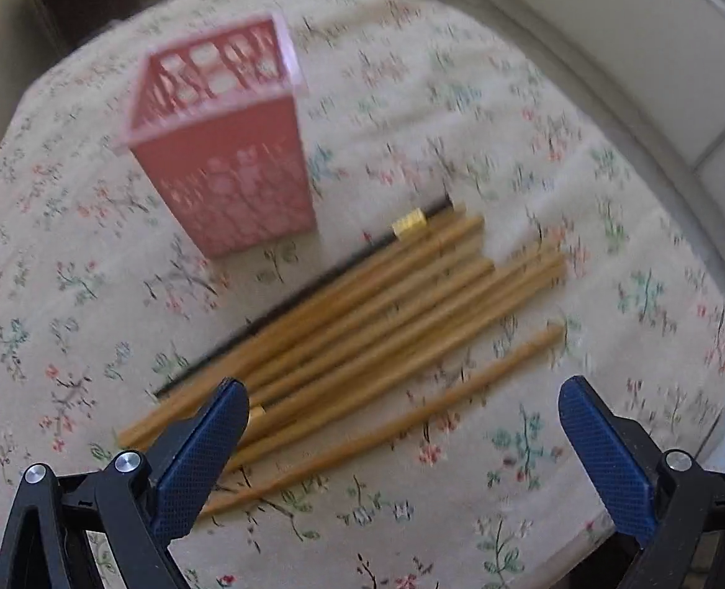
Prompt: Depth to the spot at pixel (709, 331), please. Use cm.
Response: 17.3 centimeters.

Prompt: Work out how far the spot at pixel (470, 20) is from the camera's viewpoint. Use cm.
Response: 29.7 centimeters.

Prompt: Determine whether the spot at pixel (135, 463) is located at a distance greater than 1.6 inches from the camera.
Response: Yes.

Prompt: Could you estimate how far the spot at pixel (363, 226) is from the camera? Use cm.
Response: 20.0 centimeters.

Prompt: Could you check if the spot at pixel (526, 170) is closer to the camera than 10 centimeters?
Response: No.

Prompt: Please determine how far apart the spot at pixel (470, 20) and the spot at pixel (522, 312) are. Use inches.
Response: 11.9 inches.

